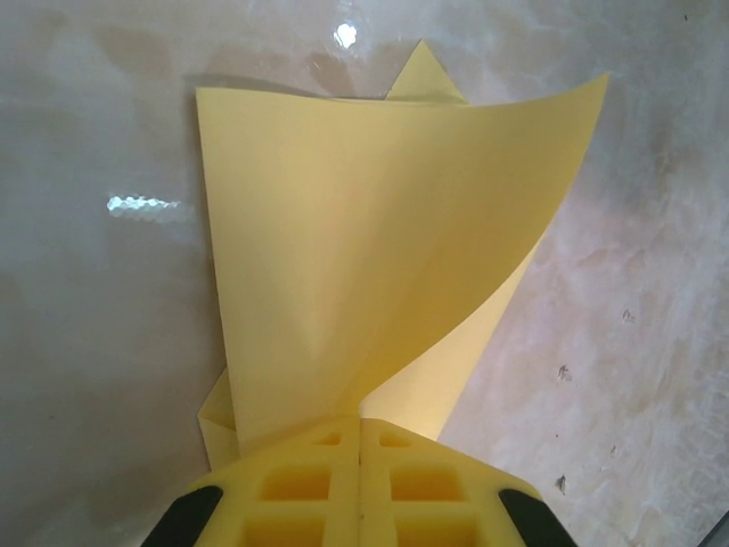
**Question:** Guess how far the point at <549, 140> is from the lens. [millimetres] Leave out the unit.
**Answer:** 140

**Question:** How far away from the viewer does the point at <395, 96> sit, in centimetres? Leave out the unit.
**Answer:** 10.1

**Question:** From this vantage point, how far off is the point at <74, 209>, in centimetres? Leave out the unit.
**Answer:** 6.9

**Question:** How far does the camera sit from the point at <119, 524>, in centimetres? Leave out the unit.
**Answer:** 8.1

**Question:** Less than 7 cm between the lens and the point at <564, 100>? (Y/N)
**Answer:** N.

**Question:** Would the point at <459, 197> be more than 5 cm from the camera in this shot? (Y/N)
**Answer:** Y.

